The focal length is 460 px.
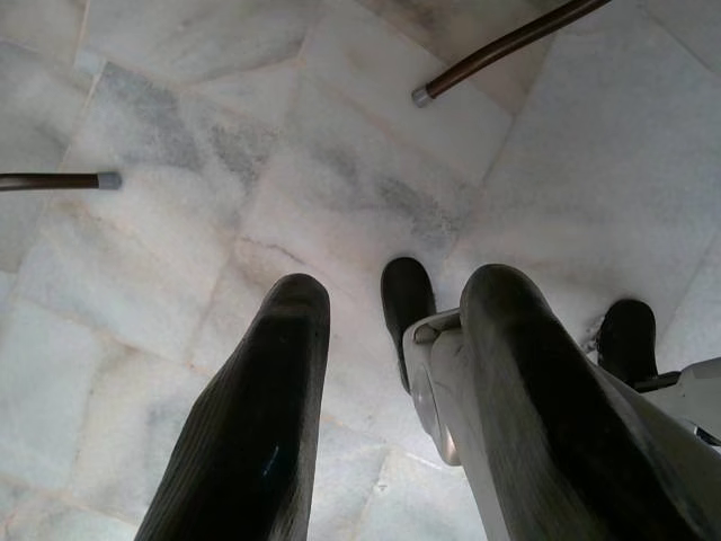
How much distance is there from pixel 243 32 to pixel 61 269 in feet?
1.412

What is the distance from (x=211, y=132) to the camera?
0.654 m

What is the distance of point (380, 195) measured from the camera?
0.649 m

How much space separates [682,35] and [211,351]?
79.7 cm

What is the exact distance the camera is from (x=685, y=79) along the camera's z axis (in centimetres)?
64.2

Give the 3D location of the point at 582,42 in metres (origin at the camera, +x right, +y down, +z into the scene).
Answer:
(0.304, -0.314, 0.637)

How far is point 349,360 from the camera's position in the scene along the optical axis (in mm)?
660

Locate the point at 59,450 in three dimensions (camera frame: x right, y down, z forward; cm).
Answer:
(-44.9, 26.7, 68.0)

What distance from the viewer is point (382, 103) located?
64.5 cm

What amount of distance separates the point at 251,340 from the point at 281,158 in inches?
24.07

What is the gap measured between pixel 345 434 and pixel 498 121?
492 mm

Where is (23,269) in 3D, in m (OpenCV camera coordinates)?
(-0.495, 0.001, 0.671)

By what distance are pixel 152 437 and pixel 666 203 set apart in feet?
2.650

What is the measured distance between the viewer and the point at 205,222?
65.8 cm

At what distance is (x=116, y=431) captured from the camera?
67.6cm

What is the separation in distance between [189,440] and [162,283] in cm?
65.8

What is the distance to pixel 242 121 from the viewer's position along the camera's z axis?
0.652 metres

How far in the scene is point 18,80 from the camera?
2.175ft
